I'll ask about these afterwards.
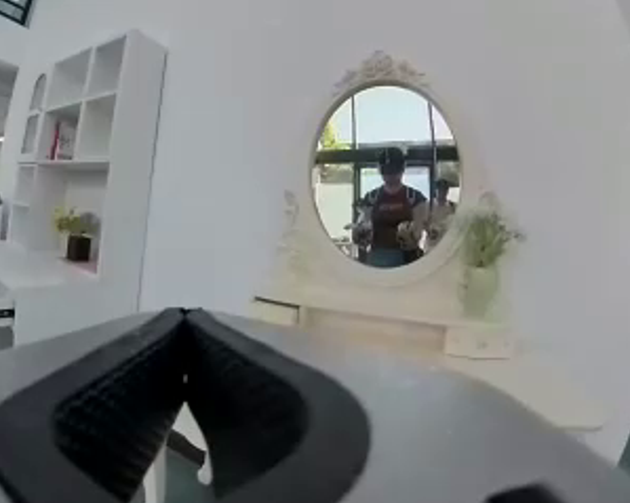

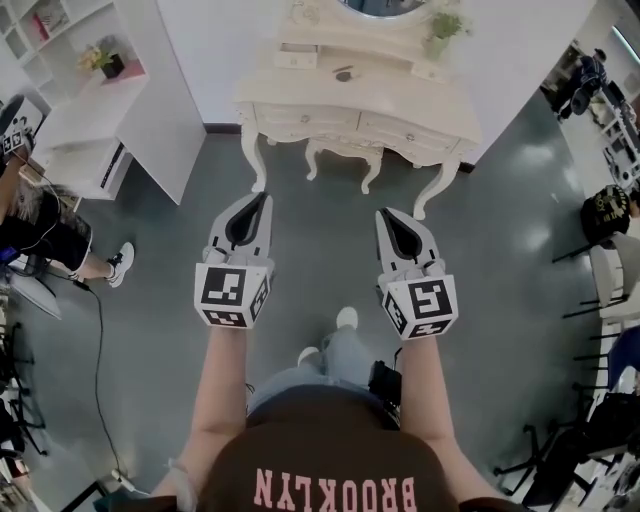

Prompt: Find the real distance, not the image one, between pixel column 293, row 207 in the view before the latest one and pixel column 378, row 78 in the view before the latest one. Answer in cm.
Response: A string stretched from pixel column 293, row 207 in the view before the latest one to pixel column 378, row 78 in the view before the latest one would measure 48.9cm.

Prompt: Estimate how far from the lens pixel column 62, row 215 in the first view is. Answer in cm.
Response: Pixel column 62, row 215 in the first view sits 107.2cm from the camera.

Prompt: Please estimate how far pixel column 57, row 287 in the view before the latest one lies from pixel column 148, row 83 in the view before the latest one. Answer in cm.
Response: Measured point to point, pixel column 57, row 287 in the view before the latest one and pixel column 148, row 83 in the view before the latest one are 98.2cm apart.

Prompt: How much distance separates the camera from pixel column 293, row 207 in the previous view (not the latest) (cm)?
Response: Pixel column 293, row 207 in the previous view (not the latest) lies at roughly 105.2cm from the camera.

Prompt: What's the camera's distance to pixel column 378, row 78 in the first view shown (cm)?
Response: From where the picture was taken, pixel column 378, row 78 in the first view shown is about 94.2cm away.

